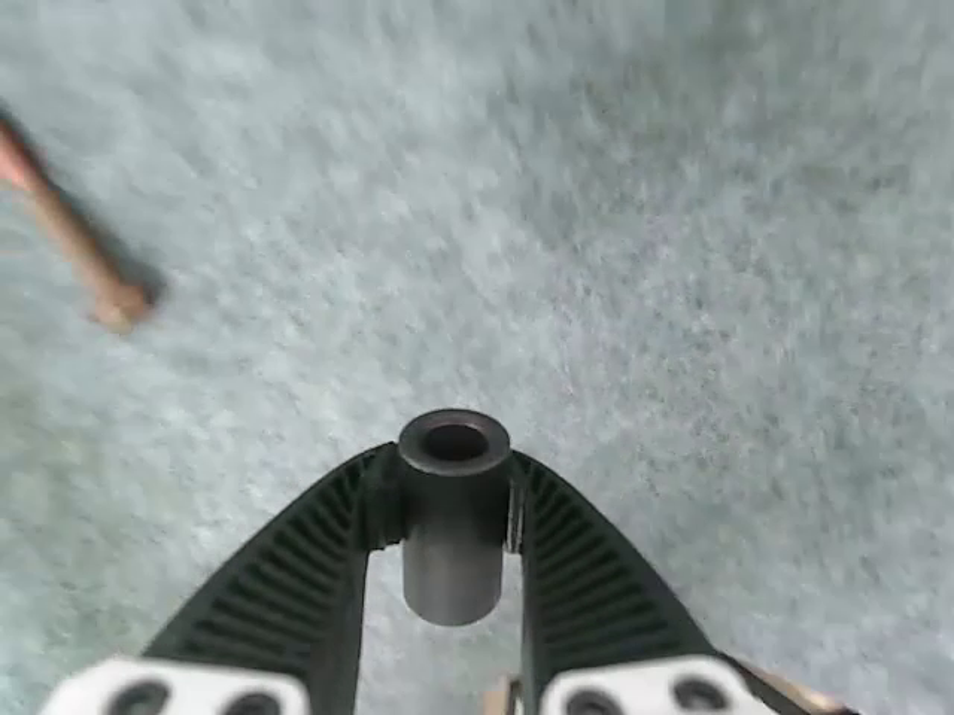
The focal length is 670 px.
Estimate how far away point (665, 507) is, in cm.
22.3
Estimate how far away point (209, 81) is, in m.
0.192
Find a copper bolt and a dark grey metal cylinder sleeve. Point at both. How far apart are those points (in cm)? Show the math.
Copper bolt: at (121, 304), depth ≈ 20.1 cm
Dark grey metal cylinder sleeve: at (462, 547), depth ≈ 11.8 cm
Offset in the image plane ≈ 11.6 cm
Depth offset = 20.1 - 11.8 = 8.3 cm
Distance = √(offset in the image plane² + depth offset²) = √(11.6² + 8.3²) = 14.3 cm
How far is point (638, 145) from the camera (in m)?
0.191
